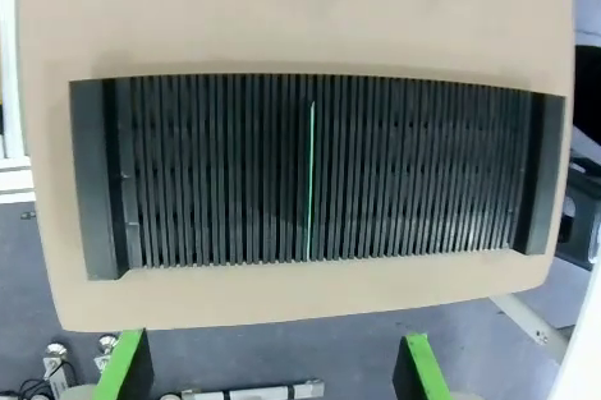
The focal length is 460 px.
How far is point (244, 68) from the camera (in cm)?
40.3
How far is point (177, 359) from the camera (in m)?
1.515
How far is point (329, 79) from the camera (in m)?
0.398
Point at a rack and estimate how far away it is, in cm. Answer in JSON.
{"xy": [177, 170], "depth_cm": 40.2}
